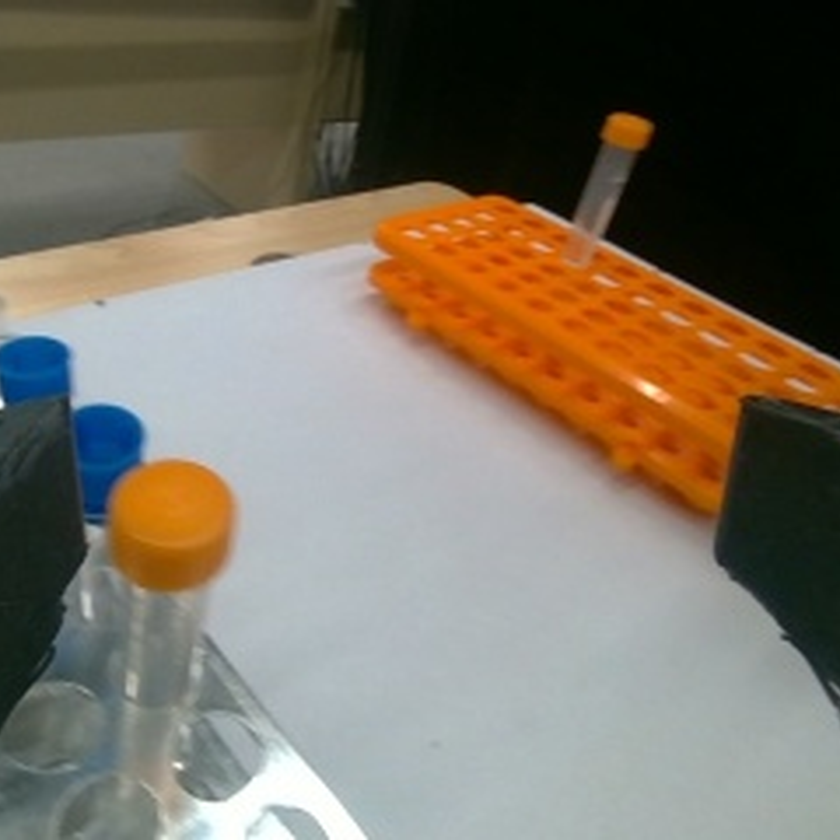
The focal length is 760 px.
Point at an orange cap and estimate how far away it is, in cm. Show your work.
Position in the image: (169, 523)
Endpoints: (171, 460), (171, 589)
Size in the image = 589 - 460 = 129 px
Actual size ~ 2.2 cm
Distance from the camera = focal length * actual size / size in the image = 760 * 2.2 / 129 = 13.0 cm
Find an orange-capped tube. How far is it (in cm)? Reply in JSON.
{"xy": [628, 131], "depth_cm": 38.4}
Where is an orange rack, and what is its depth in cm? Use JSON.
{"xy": [624, 348], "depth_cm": 36.7}
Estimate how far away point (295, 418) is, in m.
0.36
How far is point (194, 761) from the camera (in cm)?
15.0
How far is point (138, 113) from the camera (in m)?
1.60
